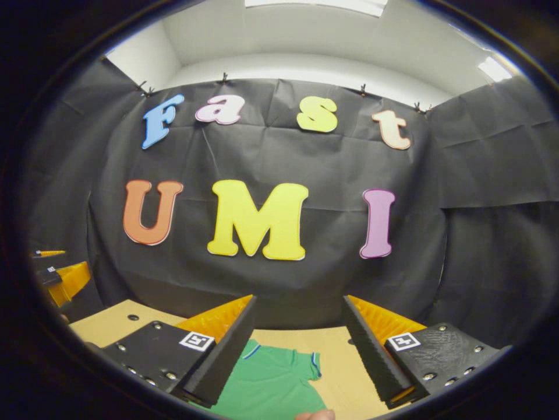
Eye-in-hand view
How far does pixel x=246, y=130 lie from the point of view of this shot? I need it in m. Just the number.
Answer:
0.771
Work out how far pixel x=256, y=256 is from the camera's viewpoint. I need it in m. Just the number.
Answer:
0.642
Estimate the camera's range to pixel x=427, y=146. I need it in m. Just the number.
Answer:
0.867
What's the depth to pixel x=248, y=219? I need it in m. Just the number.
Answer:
0.675
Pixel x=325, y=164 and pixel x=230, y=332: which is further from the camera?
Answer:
pixel x=325, y=164
